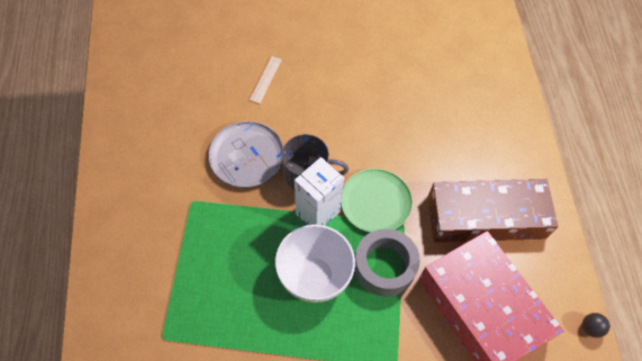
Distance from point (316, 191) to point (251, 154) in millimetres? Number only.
243
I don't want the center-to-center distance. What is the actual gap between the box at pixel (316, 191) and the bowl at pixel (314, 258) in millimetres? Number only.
14
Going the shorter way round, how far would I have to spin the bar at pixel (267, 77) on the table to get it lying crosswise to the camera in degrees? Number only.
70
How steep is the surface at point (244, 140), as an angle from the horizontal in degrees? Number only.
0
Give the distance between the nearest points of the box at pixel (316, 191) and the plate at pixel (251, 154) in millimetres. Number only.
85
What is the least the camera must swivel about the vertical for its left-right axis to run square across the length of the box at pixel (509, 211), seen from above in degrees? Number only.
85
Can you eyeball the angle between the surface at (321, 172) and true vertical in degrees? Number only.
90
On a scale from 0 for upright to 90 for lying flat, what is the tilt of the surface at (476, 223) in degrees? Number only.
88
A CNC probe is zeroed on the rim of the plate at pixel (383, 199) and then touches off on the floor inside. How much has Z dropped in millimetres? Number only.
11
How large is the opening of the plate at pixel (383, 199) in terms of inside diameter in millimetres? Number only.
132
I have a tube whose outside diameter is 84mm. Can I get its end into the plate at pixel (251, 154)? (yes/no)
Yes.
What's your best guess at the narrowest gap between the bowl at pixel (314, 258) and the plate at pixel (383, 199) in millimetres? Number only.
63
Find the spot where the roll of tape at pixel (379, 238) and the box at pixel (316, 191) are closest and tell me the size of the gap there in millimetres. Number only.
78
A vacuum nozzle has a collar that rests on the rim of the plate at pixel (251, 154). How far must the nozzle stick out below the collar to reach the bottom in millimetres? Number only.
12
